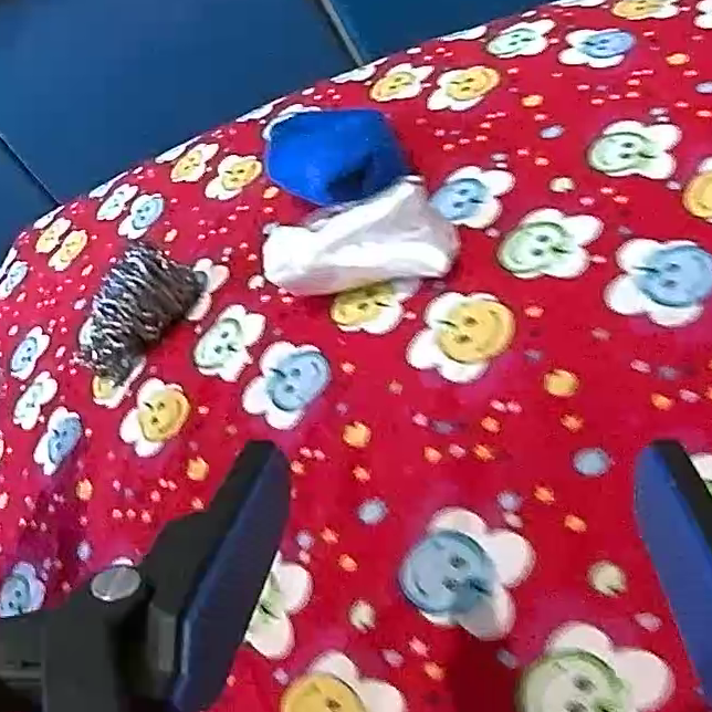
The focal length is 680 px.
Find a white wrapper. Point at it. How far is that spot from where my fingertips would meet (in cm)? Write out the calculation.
Where the fingertips would meet: at (464, 464), depth ≈ 12.9 cm
White wrapper: at (386, 236), depth ≈ 25.4 cm
Forward = object depth − fingertip depth = 25.4 − 12.9 = 12.5 cm
Right of the fingertips ≈ -2.8 cm
Down from the fingertips ≈ -5.2 cm
Distance = √(forward² + right² + down²) = √(12.5² + (-2.8)² + (-5.2)²) = 13.8 cm
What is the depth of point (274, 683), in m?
0.179
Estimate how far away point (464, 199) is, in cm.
29.1
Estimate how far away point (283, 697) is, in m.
0.175
